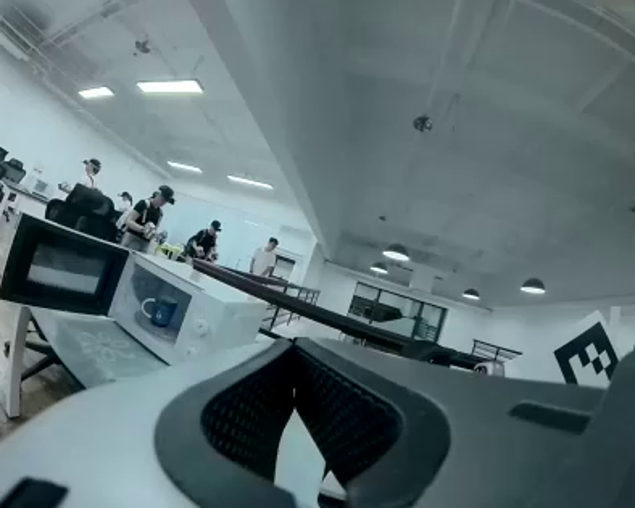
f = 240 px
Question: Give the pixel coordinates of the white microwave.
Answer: [207, 312]

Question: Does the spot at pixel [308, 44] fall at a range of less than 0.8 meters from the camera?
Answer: No.

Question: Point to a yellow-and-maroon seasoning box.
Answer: I can't find the yellow-and-maroon seasoning box in this picture.

